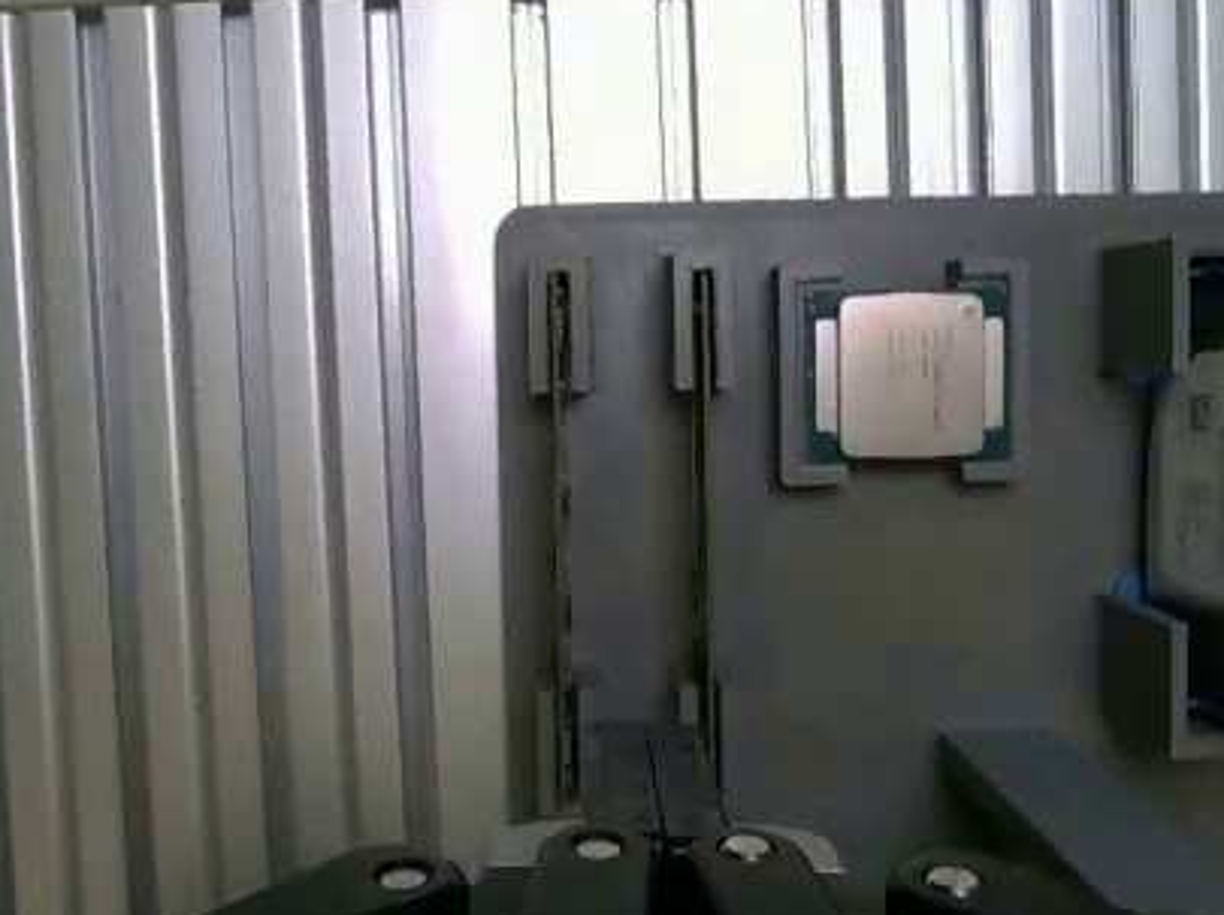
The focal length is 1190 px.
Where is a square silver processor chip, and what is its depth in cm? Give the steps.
Location: (914, 378)
Edge pixels: (914, 294), (914, 457)
Size in pixels = 457 − 294 = 163 px
True size ≈ 4.2 cm
Distance from the camera = focal length × true size ÷ size in pixels = 1190 × 4.2 ÷ 163 = 30.7 cm
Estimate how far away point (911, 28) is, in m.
0.32
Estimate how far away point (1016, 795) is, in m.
0.27
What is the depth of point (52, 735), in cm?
33.0
